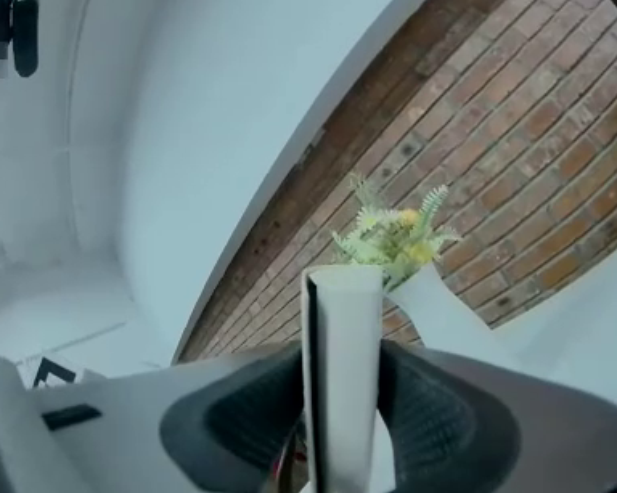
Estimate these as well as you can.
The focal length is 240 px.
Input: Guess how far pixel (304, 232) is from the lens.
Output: ~876 millimeters.
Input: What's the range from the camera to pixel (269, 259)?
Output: ~1045 millimeters.
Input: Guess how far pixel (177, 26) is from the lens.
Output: ~933 millimeters.
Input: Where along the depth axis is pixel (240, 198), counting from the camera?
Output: ~850 millimeters.
